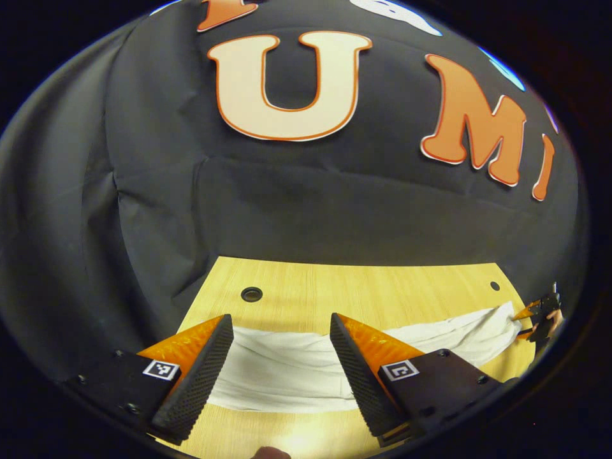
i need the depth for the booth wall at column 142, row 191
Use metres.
Approx. 0.375 metres
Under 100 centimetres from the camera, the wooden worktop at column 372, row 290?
Yep
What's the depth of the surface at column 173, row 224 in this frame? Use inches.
Approx. 18.1 inches
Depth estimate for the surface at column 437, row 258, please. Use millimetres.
Approx. 577 millimetres
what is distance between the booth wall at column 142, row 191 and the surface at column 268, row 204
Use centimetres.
Approx. 33.0 centimetres
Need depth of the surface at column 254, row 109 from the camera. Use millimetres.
Approx. 333 millimetres
